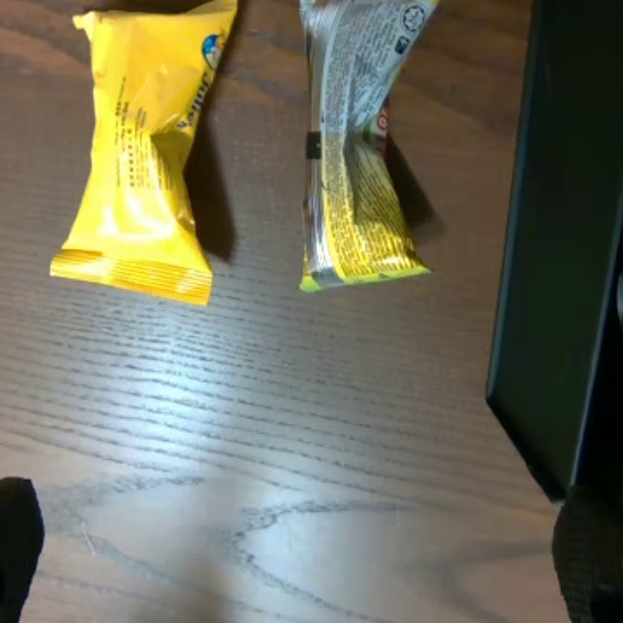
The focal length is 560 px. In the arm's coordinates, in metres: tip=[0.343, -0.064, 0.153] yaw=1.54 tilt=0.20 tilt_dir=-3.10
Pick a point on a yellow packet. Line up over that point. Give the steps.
Yellow packet: pixel (134, 248)
Spot straight below the gripper: (297, 296)
Offset right in the image ≈ -0.064 m
Offset up in the image ≈ 0.026 m
Image right, in the arm's axes = (cos(yaw), sin(yaw)) = (cos(1.54), sin(1.54)) = (0.031, 1.000)
Image up, in the arm's axes = (-sin(yaw), cos(yaw)) = (-1.000, 0.031)
Move = offset right × image right + offset up × image up = -0.064 × (0.031, 1.000) + 0.026 × (-1.000, 0.031) = (-0.028, -0.063) m
Goal = tip + move = (0.343, -0.064) + (-0.028, -0.063) = (0.315, -0.127) m
Length of the move = √((-0.028)² + (-0.063)²) = 0.069 m
Already lined up (within 0.02 m)? 0.069 ≥ 0.02, so no
